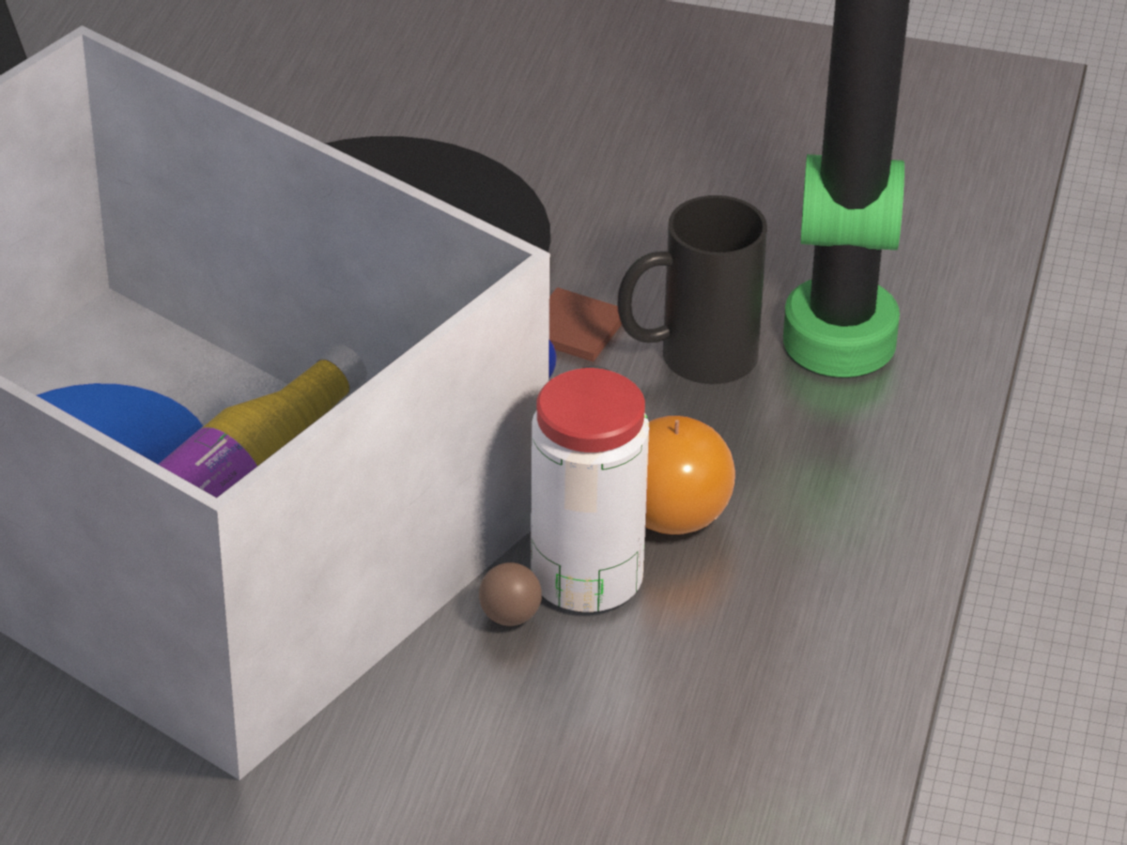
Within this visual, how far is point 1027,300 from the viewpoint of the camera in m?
2.242

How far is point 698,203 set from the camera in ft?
7.026

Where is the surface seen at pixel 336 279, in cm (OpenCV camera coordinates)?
(-15.0, -9.4, 205.8)

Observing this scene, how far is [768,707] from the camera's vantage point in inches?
76.10

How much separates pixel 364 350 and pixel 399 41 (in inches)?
18.77

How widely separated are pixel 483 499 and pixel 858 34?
37.7cm

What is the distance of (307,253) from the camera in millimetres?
2063

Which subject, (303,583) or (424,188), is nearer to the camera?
(303,583)

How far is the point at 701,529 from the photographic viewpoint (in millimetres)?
2055

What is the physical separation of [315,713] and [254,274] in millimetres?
344

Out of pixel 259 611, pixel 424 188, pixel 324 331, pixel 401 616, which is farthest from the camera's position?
pixel 424 188

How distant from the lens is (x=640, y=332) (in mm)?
2154

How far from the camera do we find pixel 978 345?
86.72 inches

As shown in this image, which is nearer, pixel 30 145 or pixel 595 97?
pixel 30 145

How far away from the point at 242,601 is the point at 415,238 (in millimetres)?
300

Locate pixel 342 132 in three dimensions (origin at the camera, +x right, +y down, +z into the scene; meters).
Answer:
(-0.169, -0.222, 2.388)

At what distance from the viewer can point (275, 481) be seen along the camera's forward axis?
5.819 ft
